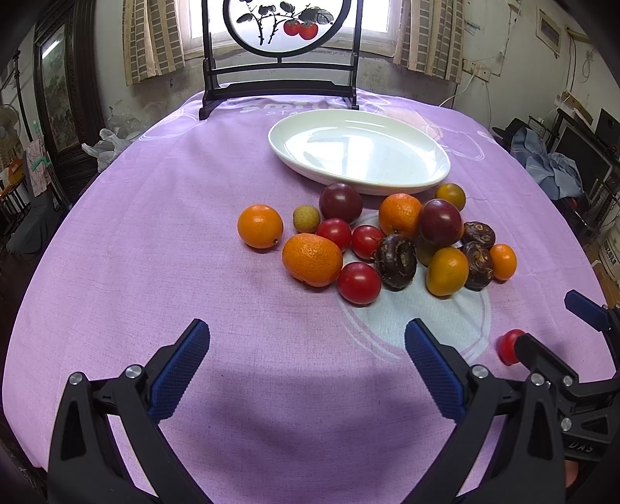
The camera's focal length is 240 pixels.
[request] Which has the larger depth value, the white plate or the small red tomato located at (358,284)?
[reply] white plate
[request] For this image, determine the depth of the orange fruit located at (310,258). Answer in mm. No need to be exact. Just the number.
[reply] 160
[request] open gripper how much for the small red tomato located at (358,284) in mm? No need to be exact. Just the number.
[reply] 32
